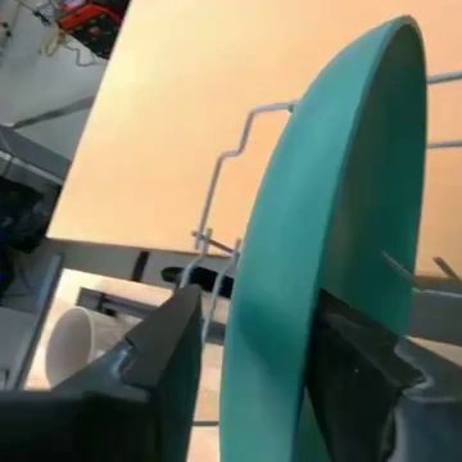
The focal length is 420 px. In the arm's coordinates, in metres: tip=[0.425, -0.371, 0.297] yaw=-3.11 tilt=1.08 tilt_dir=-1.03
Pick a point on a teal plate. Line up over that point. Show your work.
Teal plate: at (313, 244)
Where the gripper would land: (254, 301)
Offset right in the image: about 0.024 m
Offset up in the image: about 0.004 m
Image right, in the arm's axes = (cos(yaw), sin(yaw)) = (cos(-3.11), sin(-3.11)) = (-1.000, -0.032)
Image up, in the arm's axes = (-sin(yaw), cos(yaw)) = (0.032, -1.000)
Move = offset right * image right + offset up * image up = 0.024 * (-1.000, -0.032) + 0.004 * (0.032, -1.000) = (-0.024, -0.005) m
Target = tip + move = (0.425, -0.371) + (-0.024, -0.005) = (0.401, -0.376) m
Length of the move = sqrt((-0.024)^2 + (-0.005)^2) = 0.025 m
Lined up before moving (within 0.02 m)? 0.025 >= 0.02, so no
